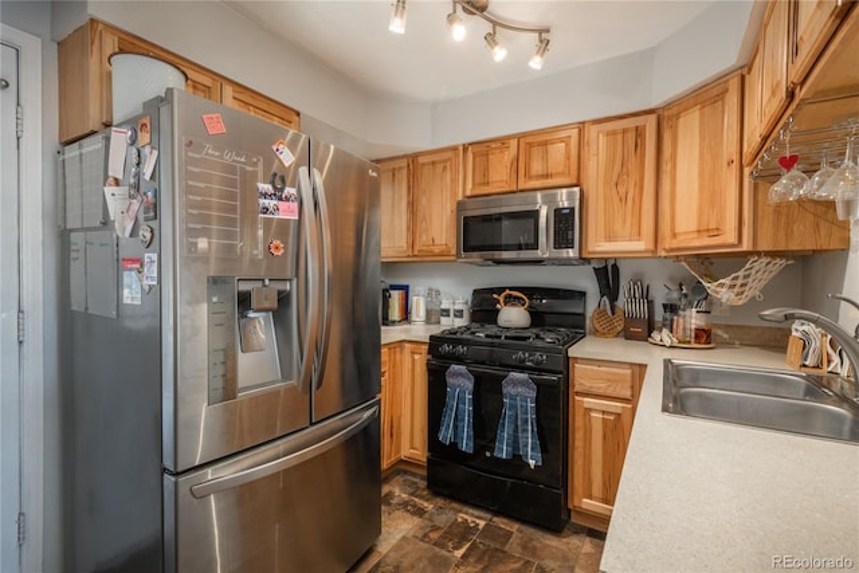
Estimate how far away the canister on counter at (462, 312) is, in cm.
293.8
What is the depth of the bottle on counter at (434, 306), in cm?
311.9
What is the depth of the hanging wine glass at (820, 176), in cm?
108.1
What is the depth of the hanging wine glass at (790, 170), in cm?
118.7
